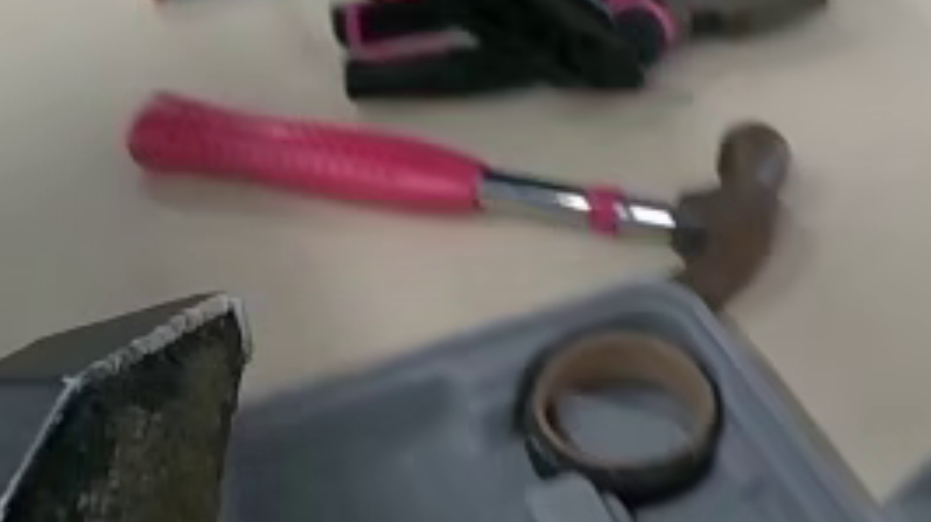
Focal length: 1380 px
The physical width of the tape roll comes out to 4.3 cm.
